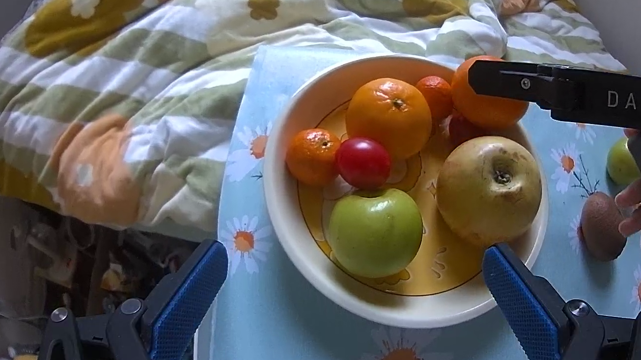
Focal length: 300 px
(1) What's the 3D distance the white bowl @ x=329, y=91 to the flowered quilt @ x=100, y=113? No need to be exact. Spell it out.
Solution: nineteen inches
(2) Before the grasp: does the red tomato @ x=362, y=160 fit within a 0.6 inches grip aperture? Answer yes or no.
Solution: no
